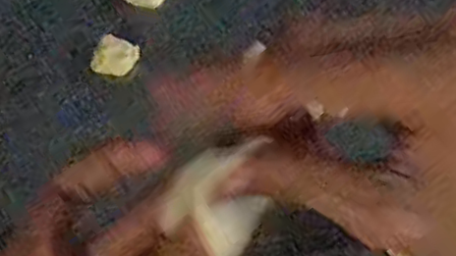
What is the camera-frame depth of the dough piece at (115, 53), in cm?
63.1
